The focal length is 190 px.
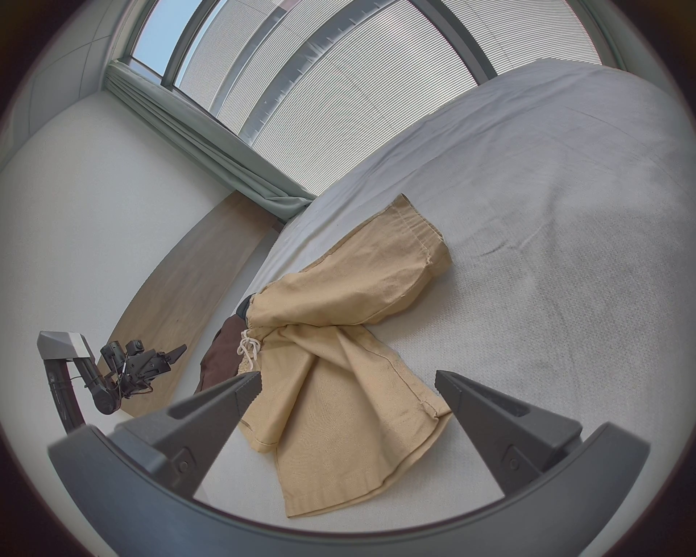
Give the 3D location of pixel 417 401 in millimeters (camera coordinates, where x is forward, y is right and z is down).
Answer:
(118, 51, 89)

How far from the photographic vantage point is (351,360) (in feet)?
0.55

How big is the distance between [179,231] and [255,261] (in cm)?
50.6

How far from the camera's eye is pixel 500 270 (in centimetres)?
12.8

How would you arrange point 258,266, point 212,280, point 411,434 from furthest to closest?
1. point 258,266
2. point 212,280
3. point 411,434

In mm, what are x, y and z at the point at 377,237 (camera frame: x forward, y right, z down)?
(289, 49, -65)

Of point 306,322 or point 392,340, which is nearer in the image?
point 392,340

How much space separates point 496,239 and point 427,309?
9.3 cm

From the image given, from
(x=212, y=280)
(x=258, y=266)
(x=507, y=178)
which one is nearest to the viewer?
(x=507, y=178)

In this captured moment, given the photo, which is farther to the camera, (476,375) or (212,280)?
(212,280)

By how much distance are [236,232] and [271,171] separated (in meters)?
0.46

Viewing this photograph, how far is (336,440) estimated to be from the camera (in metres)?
0.14

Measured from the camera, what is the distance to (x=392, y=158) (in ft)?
1.82

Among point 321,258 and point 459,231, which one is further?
point 321,258

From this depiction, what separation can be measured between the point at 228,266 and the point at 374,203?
962mm

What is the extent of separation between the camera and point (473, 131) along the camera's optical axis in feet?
0.95

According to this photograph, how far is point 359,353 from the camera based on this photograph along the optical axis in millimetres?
171

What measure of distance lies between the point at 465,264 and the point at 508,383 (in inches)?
4.25

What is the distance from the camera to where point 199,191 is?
0.99m

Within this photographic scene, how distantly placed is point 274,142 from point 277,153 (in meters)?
0.07

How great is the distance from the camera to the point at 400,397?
12.5cm

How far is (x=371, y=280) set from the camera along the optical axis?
0.19 m

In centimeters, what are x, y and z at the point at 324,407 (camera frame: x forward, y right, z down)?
(17.6, -2.3, 13.6)
